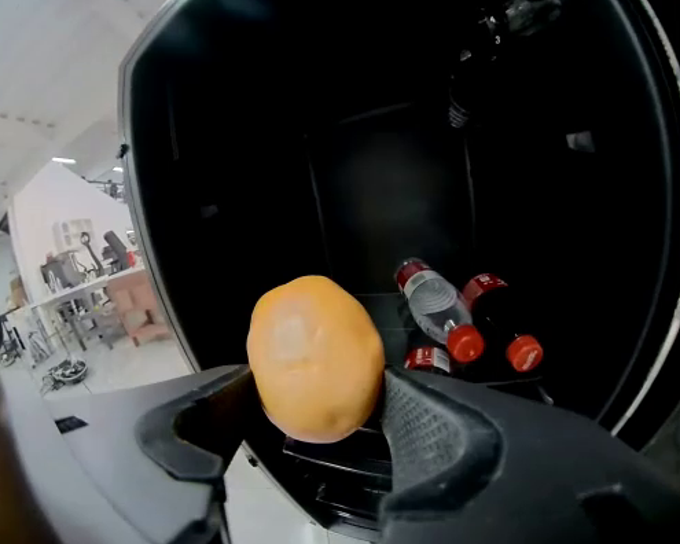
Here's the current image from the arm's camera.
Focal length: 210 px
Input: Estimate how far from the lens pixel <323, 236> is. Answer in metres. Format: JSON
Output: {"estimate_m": 0.434}
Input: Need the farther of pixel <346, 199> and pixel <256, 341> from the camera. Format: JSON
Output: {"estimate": "pixel <346, 199>"}
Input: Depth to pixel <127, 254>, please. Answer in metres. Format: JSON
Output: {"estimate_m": 1.706}
